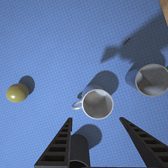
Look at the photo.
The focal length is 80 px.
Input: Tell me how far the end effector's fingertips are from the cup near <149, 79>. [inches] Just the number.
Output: 9.5
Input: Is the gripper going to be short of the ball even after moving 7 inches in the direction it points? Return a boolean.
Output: false
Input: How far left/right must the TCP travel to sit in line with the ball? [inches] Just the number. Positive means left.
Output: +8.6
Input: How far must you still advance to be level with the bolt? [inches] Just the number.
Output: 7.5
